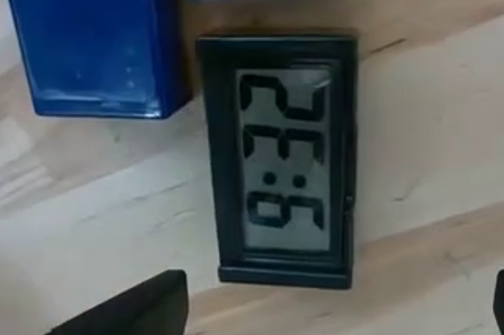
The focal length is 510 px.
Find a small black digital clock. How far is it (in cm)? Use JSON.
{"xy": [279, 75], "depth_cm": 11.1}
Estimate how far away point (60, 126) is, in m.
0.139
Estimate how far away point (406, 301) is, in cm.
14.6
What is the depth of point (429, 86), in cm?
12.0
